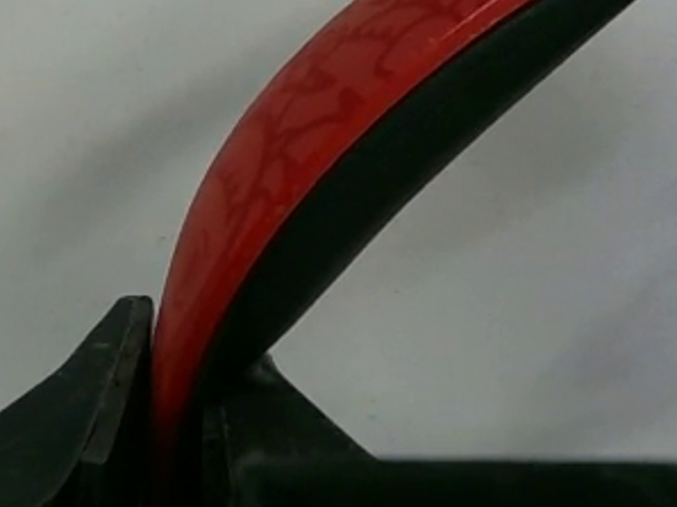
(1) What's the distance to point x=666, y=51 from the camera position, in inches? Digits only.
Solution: 11.9
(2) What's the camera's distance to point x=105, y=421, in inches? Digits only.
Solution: 3.6
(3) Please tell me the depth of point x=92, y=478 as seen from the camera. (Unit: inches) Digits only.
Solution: 3.0
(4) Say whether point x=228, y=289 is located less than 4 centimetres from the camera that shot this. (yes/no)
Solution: no
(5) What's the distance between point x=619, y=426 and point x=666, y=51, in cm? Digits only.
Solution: 13.3
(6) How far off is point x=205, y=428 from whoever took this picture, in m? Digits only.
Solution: 0.091
